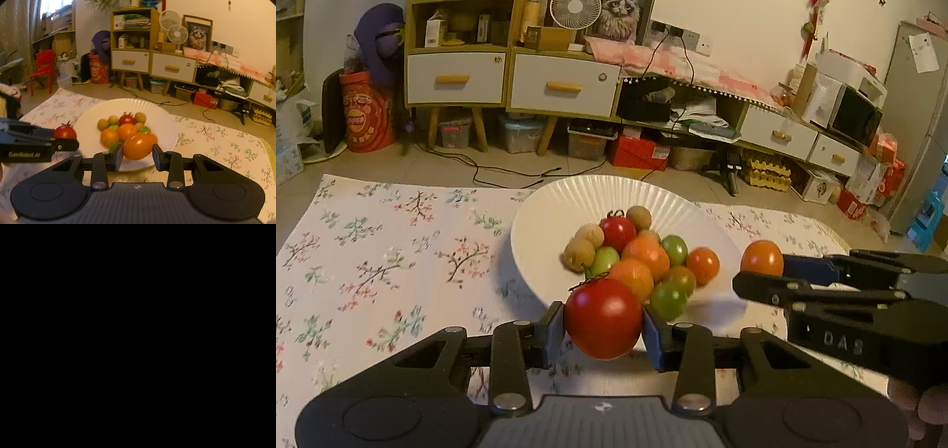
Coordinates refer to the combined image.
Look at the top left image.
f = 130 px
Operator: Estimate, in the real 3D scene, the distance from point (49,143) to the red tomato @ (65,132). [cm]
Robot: 6.4 centimeters
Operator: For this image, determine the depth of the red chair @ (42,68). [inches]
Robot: 49.1 inches
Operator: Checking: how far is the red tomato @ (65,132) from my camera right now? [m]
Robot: 0.165 meters
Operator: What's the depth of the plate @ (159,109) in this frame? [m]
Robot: 0.309 meters
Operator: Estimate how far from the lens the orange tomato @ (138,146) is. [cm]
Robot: 12.9 centimeters
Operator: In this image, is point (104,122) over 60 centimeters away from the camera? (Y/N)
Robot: N
